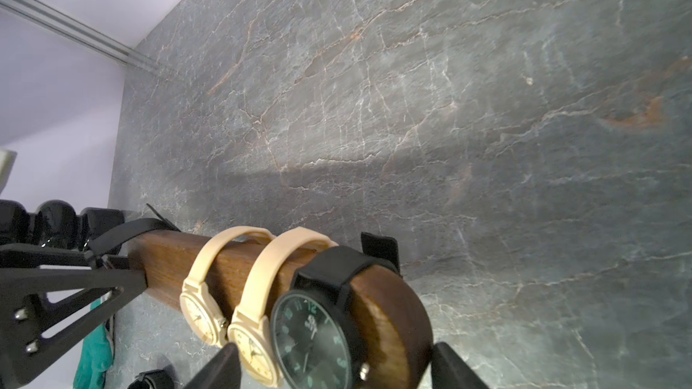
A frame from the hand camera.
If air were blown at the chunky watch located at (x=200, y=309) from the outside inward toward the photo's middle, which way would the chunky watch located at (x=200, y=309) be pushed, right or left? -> right
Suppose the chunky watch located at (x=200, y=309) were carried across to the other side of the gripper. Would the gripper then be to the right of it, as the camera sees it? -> no
